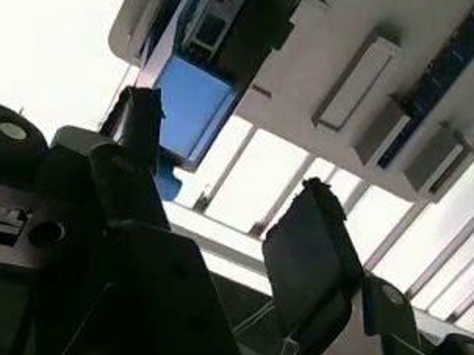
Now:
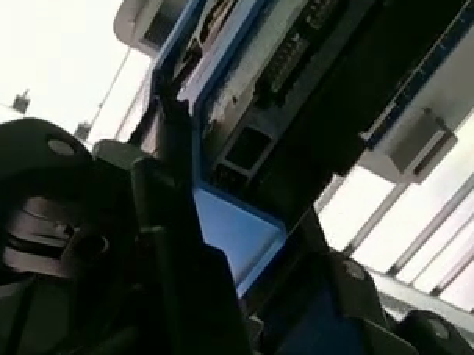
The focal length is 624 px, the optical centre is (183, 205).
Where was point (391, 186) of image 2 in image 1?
[407, 206]
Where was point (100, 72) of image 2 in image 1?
[99, 90]
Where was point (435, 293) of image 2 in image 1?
[451, 319]
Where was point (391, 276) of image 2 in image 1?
hidden
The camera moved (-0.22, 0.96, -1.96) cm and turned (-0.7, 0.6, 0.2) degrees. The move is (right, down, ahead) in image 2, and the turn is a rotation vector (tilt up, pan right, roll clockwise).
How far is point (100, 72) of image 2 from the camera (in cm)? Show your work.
In image 1: (99, 90)
Lens distortion: small
With the camera's turn undone = (99, 90) rotated by (0.7, -0.6, -0.2) degrees = (92, 82)
Shift in y = 82 − 72 = 10 px
Pixels from centre = 82 − 205 = -123 px
Depth = (focal length × move down − pixels from centre × move ahead) ÷ shift = (624 × 0.96 − (-123) × (-1.96)) ÷ 10 = (599.04 − 241.08) ÷ 10 = 357.96 ÷ 10 = 35.8 cm
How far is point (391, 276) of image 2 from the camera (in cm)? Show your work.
In image 1: hidden, so can't triangulate
Depth ≈ 44.3 cm
